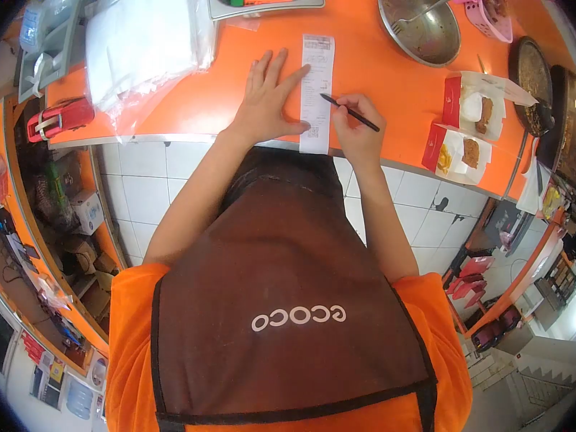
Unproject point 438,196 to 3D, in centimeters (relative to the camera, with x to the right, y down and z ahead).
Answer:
(137.5, -17.3, 167.7)

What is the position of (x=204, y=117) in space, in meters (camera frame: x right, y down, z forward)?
(-0.243, -0.285, 0.563)

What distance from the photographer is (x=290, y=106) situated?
0.366 metres

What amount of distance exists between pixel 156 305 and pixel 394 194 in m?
1.714

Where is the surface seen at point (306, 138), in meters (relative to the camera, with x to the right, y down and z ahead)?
(0.035, -0.150, 0.408)

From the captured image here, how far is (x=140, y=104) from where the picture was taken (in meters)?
0.323

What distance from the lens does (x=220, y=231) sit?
249mm

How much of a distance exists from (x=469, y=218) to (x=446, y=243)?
439 mm

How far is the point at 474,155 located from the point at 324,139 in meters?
0.409

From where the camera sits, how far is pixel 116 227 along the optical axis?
1.531 m

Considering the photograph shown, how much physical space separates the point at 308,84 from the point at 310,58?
0.168ft

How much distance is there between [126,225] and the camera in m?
1.594

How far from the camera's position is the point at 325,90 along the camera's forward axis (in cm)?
36.0

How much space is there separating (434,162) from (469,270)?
2.965 metres

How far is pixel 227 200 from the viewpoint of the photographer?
28.9 centimetres

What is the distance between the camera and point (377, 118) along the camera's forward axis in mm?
298

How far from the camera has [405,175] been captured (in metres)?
1.519
